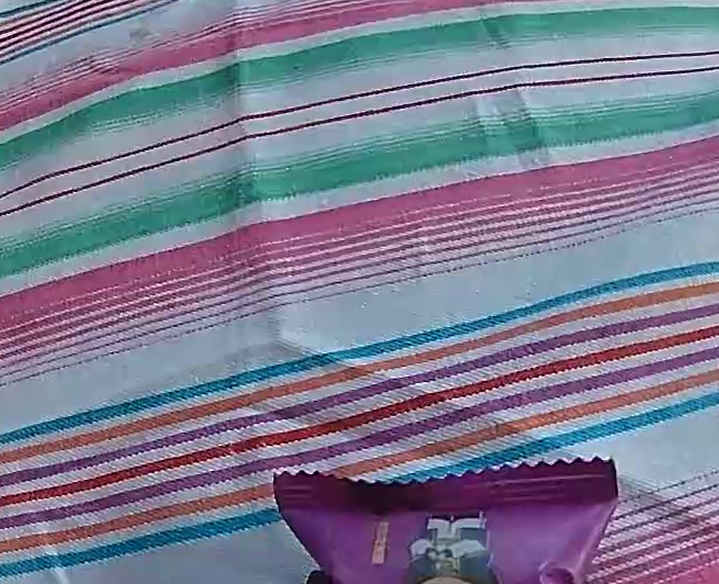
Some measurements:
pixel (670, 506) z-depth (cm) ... 12.0
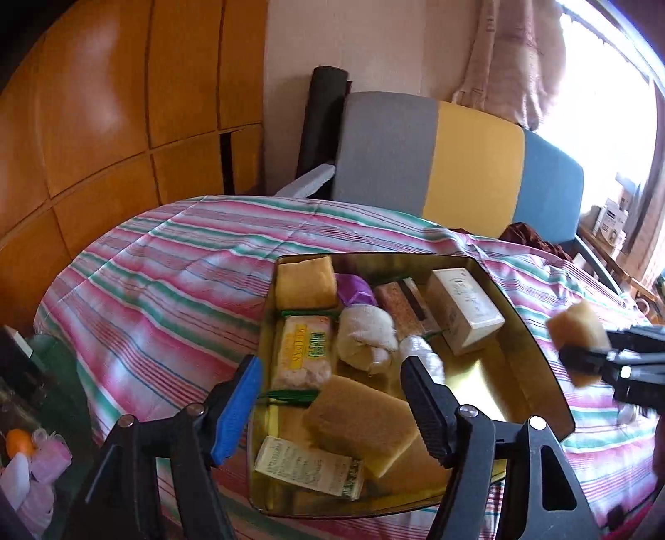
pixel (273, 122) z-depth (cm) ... 115.4
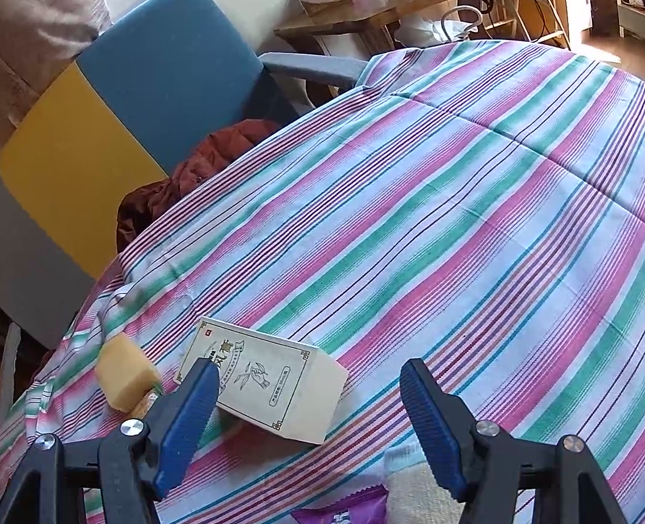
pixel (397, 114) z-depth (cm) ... 33.7
